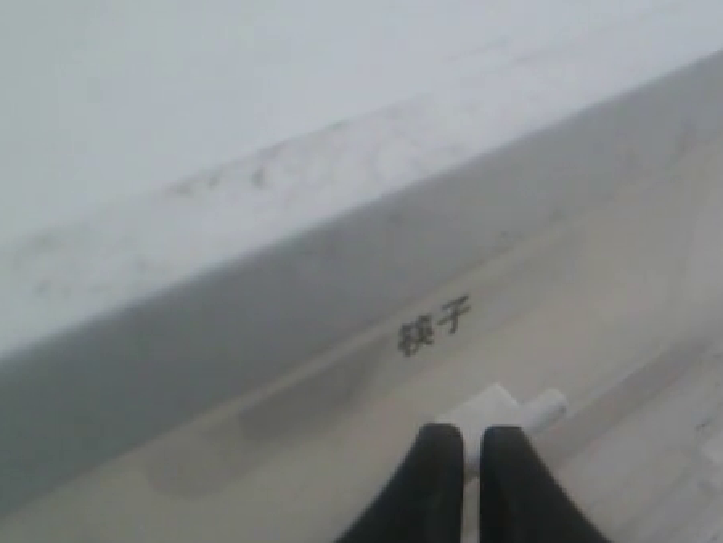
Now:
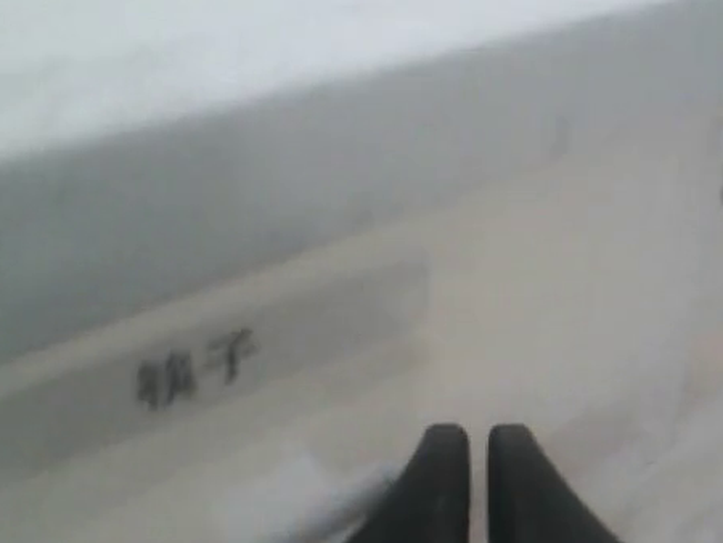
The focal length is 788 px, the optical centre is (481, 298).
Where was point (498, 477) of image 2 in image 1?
on the gripper
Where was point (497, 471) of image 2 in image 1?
on the gripper
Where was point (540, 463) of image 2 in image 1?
on the gripper
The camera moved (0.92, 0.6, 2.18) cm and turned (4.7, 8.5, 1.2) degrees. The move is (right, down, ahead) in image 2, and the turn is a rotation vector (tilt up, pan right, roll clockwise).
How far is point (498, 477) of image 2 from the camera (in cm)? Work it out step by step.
Same point in image 1: it moves with the camera, so can't triangulate
Estimated depth: about 9.6 cm
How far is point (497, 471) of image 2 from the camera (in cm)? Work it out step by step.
Same point in image 1: it moves with the camera, so can't triangulate
Estimated depth: about 9.8 cm
